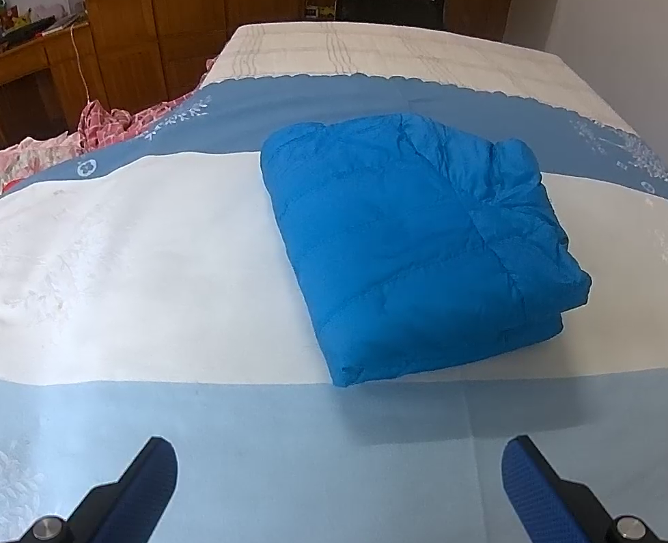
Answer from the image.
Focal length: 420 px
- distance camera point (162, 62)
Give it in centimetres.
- ~187.0 cm
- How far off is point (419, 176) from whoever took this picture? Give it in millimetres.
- ~339 mm
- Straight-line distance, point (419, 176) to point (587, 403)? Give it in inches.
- ~9.7 in
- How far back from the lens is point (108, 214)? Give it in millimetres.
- ~457 mm
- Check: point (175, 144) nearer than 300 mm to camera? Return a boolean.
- false
